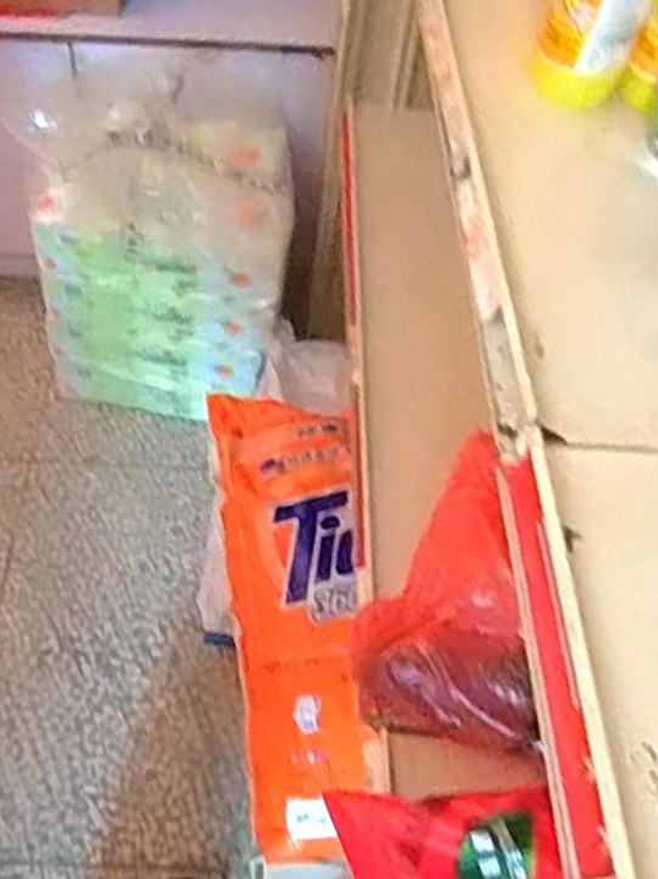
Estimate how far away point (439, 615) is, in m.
0.624
